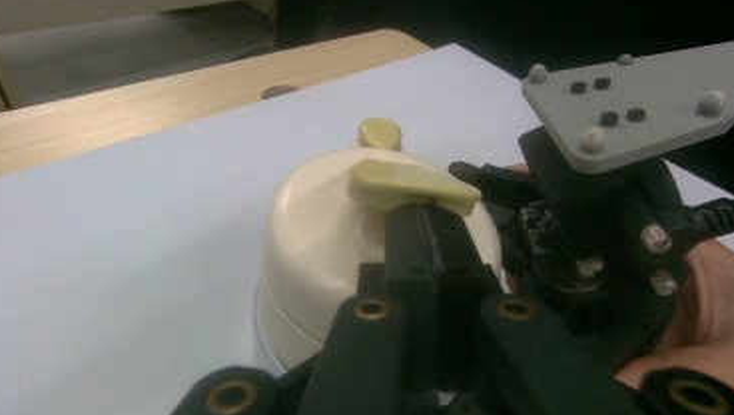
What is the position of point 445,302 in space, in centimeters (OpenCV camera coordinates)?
(1.4, 1.7, 7.8)

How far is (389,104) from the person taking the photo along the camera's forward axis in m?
0.410

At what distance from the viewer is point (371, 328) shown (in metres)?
0.066

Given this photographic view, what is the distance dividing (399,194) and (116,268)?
0.202 m

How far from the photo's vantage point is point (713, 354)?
12.4 centimetres

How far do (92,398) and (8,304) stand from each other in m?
0.069

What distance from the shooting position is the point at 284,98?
386 millimetres

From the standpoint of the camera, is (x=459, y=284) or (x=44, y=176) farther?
(x=44, y=176)

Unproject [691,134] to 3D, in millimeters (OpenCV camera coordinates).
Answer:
(78, -18, 102)

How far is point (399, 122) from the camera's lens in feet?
1.286

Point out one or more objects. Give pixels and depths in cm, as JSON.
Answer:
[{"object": "yellowish flat lever", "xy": [407, 186], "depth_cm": 9.7}]

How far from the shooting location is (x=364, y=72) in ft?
1.471

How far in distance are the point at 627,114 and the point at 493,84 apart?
396 mm

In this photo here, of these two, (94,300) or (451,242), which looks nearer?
(451,242)

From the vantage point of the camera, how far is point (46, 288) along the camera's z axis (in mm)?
222

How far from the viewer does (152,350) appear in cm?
20.9

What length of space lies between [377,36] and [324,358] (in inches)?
22.03

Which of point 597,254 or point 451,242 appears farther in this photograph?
point 597,254
